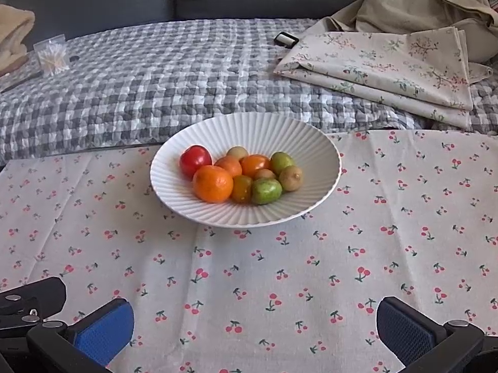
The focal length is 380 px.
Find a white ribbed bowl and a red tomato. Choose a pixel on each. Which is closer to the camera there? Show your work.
White ribbed bowl: pixel (265, 134), depth ≈ 48.8 cm
Red tomato: pixel (194, 156), depth ≈ 42.2 cm
Compare the depths: 42.2 < 48.8
Closer to the camera: red tomato
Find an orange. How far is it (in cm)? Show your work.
Location: (211, 181)
Opposite edges: (192, 184), (232, 184)
Span in the image = 232 − 192 = 40 px
Actual span ≈ 4.2 cm
Distance from the camera = focal length × actual span ÷ span in the image = 380 × 4.2 ÷ 40 = 39.9 cm
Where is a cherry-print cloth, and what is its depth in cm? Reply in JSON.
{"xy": [436, 220], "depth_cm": 38.3}
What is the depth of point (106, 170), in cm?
50.7
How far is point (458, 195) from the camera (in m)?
0.402
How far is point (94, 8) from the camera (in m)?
0.891
